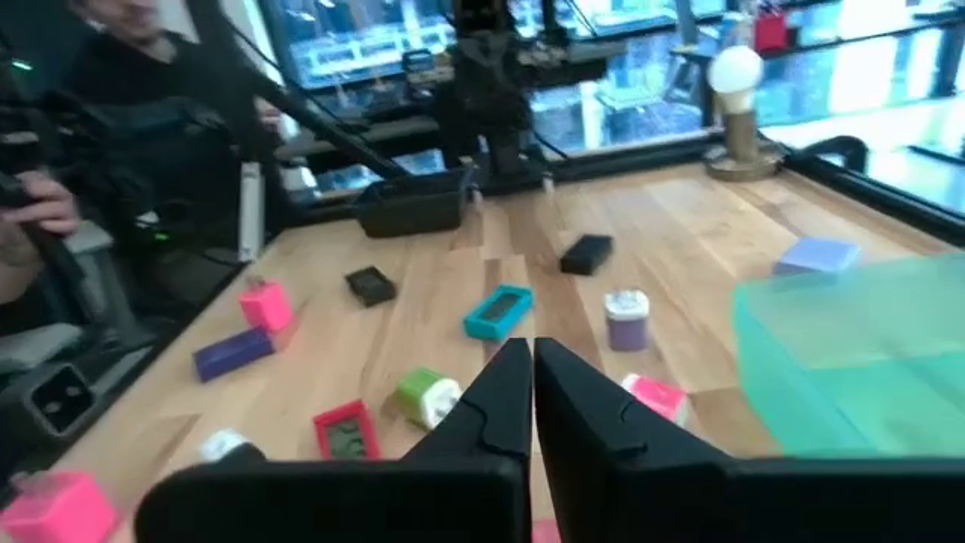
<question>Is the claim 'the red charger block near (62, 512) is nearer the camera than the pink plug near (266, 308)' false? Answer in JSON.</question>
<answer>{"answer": "no"}</answer>
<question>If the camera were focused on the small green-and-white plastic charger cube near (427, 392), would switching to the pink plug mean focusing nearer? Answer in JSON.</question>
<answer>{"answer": "no"}</answer>
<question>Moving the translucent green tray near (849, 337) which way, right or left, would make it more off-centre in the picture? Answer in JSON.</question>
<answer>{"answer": "right"}</answer>
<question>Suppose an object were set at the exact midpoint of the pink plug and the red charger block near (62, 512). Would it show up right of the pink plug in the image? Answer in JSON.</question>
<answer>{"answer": "no"}</answer>
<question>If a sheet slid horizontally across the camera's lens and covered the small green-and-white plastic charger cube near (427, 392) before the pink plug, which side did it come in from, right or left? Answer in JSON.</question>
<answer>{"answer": "right"}</answer>
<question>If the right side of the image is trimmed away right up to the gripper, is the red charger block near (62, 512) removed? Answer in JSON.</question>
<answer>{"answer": "no"}</answer>
